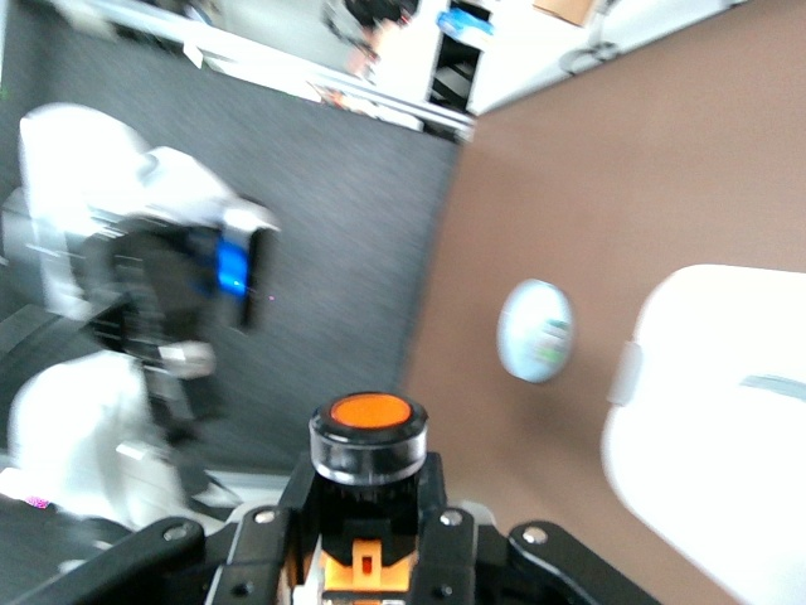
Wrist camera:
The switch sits 12.6 centimeters from the camera.
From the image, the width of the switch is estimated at 3.2 centimeters.
